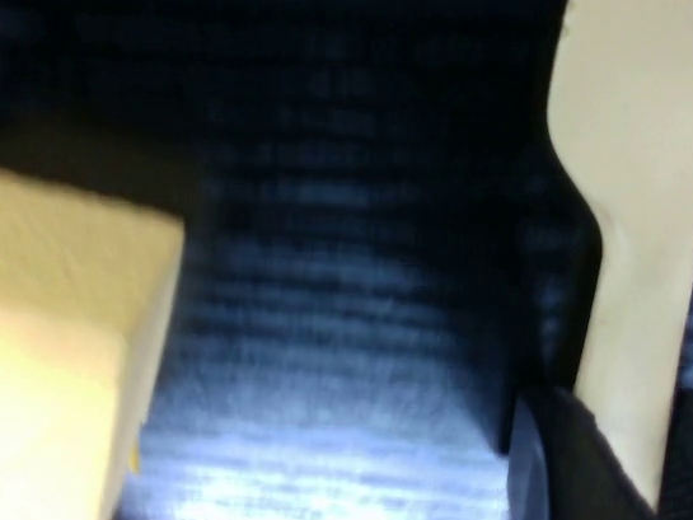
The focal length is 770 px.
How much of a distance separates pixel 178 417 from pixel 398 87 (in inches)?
2.64

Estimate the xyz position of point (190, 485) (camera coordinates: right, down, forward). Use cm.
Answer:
(-2.8, 4.0, 13.7)

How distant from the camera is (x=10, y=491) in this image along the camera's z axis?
9.4 cm

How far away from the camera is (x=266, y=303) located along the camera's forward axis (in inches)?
4.89

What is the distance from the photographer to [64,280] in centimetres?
9.0

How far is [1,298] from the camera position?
0.288 ft

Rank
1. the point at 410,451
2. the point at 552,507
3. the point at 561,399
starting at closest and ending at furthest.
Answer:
the point at 552,507 < the point at 561,399 < the point at 410,451

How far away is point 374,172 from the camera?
11.6 centimetres

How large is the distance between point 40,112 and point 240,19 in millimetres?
34

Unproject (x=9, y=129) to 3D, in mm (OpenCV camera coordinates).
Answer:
(-51, -20, 115)

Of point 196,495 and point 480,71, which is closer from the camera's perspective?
point 480,71

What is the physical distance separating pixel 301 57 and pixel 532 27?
3.3 centimetres

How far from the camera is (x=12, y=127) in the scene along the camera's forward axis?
0.115 meters

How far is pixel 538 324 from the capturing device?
12.4 centimetres

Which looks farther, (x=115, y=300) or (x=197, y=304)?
(x=197, y=304)

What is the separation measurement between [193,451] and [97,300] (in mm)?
53

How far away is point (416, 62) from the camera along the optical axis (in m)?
0.111

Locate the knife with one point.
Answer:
(644, 179)
